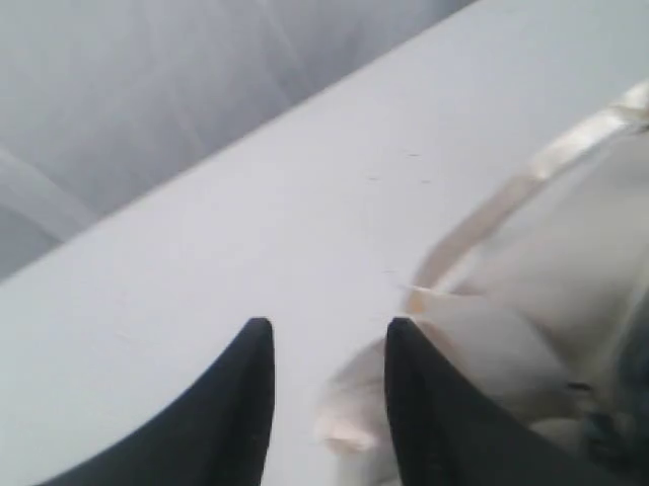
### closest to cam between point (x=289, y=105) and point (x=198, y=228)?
point (x=198, y=228)

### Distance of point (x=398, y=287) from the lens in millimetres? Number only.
362

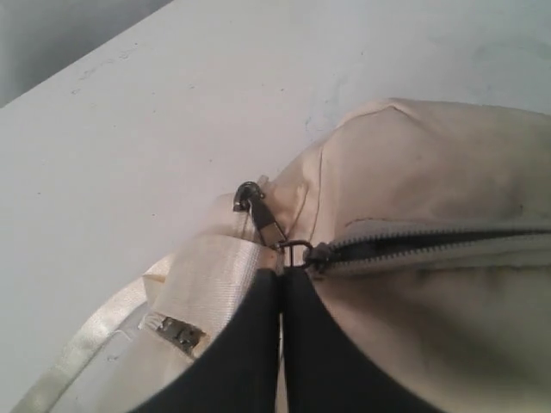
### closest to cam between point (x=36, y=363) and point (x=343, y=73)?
point (x=36, y=363)

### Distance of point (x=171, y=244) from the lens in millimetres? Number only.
349

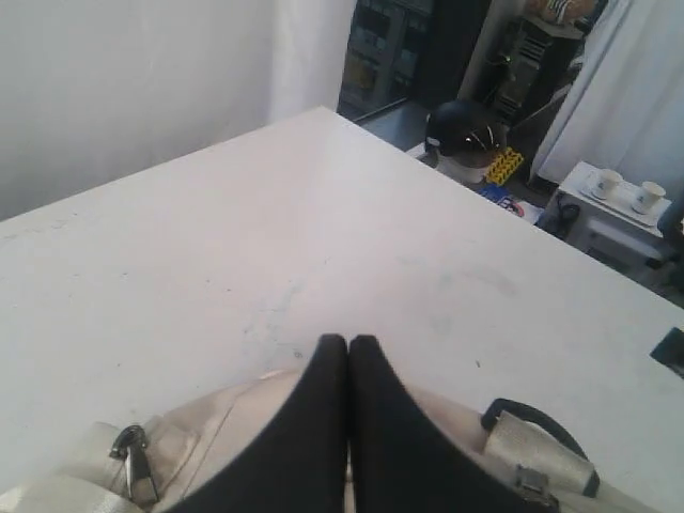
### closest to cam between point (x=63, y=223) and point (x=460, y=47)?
point (x=63, y=223)

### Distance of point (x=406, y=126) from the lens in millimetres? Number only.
2368

